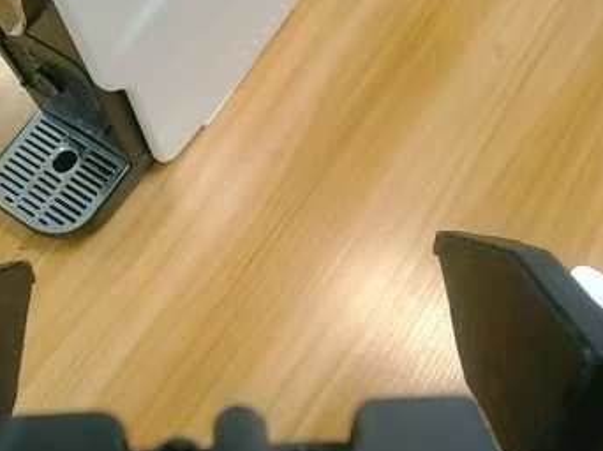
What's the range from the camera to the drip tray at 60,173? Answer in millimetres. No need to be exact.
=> Around 354 mm
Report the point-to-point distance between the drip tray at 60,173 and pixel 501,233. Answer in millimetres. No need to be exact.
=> Around 308 mm
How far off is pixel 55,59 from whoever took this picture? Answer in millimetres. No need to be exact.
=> Around 273 mm
